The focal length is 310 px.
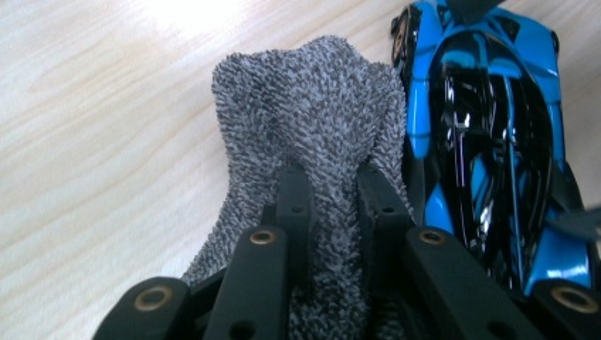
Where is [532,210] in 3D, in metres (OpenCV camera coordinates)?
(0.077, 0.013, 0.101)

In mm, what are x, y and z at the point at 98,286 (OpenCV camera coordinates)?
(-74, 43, 112)

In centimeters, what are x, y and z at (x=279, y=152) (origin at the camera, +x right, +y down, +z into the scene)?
(-0.6, -0.5, 8.8)

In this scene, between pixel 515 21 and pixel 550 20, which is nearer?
pixel 515 21

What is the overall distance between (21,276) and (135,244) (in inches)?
1.58

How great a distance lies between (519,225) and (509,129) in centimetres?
3.2

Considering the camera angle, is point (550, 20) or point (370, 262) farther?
point (550, 20)

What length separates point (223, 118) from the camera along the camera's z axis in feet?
0.293

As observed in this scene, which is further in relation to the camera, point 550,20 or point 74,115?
point 550,20

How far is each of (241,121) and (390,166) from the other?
0.046 m

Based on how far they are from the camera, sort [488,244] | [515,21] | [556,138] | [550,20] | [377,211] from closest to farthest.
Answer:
[377,211] → [488,244] → [556,138] → [515,21] → [550,20]

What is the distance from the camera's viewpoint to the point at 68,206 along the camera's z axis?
0.122 m

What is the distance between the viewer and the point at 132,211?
0.401 ft

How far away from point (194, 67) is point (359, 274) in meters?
0.122

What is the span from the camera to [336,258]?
0.078m

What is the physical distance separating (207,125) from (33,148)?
7.3cm

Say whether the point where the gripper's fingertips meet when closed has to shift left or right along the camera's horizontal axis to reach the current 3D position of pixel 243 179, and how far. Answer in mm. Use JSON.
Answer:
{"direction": "left", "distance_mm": 26}

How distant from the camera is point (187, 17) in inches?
6.19

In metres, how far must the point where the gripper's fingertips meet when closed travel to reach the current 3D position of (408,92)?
0.051

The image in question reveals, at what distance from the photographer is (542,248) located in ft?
0.323

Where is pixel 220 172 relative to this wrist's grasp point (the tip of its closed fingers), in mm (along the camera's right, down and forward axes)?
(-43, -7, 16)

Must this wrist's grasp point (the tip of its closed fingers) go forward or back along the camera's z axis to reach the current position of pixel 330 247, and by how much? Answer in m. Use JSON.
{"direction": "back", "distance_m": 0.035}

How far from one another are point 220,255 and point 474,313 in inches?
2.56

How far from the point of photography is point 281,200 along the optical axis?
0.074 m

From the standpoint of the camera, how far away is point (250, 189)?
0.294 feet

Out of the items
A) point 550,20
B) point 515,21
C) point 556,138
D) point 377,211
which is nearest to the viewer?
point 377,211

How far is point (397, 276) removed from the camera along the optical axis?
74 mm
